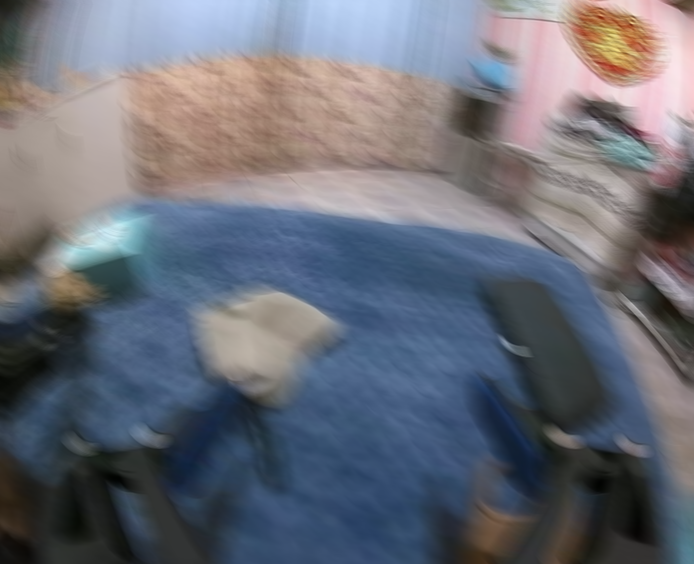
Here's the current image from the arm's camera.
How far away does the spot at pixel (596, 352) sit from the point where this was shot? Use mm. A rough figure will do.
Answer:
193 millimetres
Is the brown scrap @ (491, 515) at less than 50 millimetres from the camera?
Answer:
no
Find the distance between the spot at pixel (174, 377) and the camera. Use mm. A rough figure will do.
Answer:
156 millimetres
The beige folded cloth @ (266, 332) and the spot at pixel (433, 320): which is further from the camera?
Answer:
the spot at pixel (433, 320)
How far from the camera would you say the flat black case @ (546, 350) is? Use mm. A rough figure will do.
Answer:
184 millimetres
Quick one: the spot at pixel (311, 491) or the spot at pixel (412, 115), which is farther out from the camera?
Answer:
the spot at pixel (412, 115)
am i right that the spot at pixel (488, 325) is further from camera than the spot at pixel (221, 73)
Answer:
no
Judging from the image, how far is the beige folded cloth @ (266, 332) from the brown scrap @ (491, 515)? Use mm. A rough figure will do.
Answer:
167 millimetres
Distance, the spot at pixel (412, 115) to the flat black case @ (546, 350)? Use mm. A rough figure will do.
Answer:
2681 millimetres
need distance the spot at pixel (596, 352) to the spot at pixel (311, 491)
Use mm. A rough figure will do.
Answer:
272 millimetres
